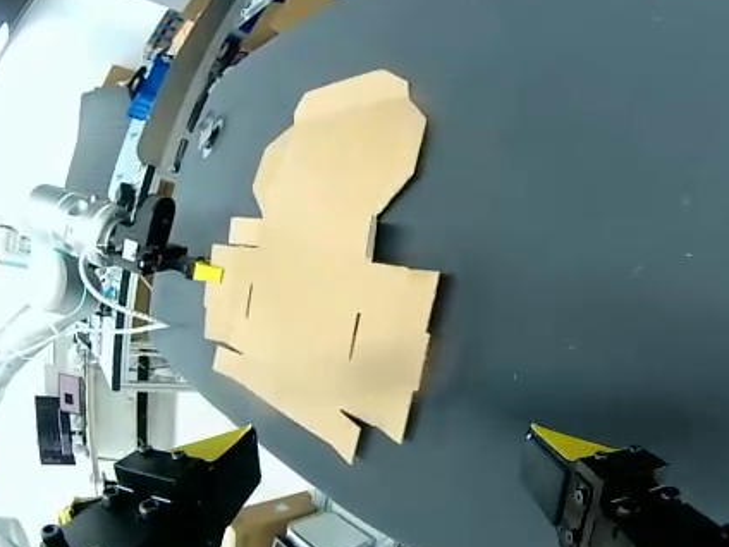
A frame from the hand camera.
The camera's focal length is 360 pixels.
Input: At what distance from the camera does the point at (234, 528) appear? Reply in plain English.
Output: Depth: 99.4 centimeters.
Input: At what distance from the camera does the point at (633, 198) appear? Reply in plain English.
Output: Close to 19.1 centimeters.
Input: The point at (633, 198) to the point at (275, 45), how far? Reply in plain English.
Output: About 70.3 centimeters.
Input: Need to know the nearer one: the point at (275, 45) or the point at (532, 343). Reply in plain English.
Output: The point at (532, 343) is closest.
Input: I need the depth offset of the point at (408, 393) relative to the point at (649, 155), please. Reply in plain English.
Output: Just about 8.7 centimeters.
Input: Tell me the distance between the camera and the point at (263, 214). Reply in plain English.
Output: About 47.4 centimeters from the camera.
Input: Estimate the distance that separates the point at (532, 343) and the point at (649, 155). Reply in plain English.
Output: Approximately 16.1 centimeters.
